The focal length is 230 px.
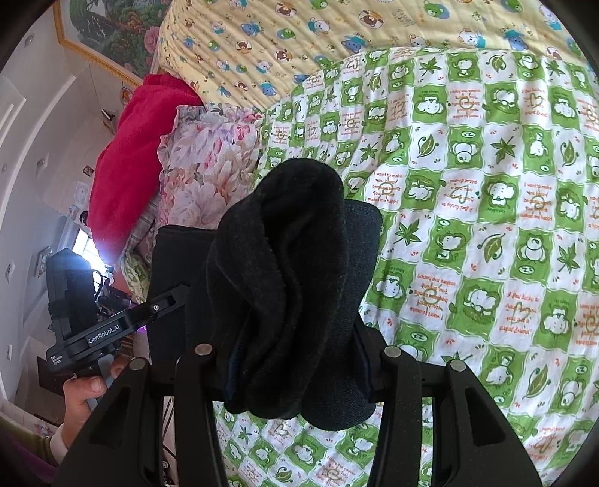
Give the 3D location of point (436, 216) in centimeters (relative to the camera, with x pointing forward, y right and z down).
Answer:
(17.7, 12.4, -2.7)

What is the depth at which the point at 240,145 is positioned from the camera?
16.40 inches

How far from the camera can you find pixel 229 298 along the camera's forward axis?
0.338ft

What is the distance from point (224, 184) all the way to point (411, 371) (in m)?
0.453

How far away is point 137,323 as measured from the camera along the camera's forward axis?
0.491ft

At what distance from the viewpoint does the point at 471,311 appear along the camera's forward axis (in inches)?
5.31

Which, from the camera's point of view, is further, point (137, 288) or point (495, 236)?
point (137, 288)

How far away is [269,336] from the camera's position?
81mm

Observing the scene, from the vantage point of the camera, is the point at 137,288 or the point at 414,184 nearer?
the point at 414,184

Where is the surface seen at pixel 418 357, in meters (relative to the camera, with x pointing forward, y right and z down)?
(0.149, 0.096, 0.088)

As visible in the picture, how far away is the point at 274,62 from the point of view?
0.996 feet

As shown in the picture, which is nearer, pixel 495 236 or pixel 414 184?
pixel 495 236

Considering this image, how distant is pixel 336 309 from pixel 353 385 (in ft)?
0.129

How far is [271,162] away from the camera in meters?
0.400

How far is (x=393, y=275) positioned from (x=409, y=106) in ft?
0.578

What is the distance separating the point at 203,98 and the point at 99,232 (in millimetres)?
416

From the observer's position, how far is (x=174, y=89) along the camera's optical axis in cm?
40.4
